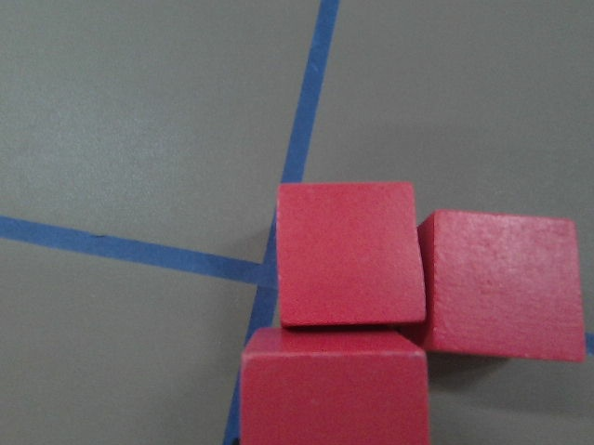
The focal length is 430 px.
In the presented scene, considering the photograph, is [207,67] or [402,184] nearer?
[402,184]

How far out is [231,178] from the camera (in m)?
0.208

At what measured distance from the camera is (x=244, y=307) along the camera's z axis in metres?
0.193

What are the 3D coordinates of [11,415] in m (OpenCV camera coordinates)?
(-0.120, 0.082, 0.180)

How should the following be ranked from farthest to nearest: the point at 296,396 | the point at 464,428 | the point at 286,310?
the point at 464,428 → the point at 286,310 → the point at 296,396

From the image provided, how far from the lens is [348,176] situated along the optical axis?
20.9 centimetres

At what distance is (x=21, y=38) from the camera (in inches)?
8.91

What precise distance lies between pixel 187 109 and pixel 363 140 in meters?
0.089

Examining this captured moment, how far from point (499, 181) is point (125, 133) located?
184mm

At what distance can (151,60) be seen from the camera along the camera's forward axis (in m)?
0.224

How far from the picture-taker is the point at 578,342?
0.469ft

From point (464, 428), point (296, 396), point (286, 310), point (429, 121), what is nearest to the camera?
point (296, 396)

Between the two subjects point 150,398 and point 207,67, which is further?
point 207,67

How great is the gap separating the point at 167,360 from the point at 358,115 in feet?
0.480

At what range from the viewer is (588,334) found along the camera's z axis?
191 millimetres

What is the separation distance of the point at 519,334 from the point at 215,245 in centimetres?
12.8

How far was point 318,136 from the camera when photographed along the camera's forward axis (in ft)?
0.702

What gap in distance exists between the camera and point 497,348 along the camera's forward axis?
14.3 cm

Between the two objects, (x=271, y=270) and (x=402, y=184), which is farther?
(x=271, y=270)

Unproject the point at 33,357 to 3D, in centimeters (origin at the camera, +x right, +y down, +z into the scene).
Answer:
(-11.4, 5.9, 18.6)

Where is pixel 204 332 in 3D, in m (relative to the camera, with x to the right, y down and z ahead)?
(-0.040, 0.048, 0.190)

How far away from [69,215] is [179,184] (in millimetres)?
53

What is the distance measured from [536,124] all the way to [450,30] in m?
0.067
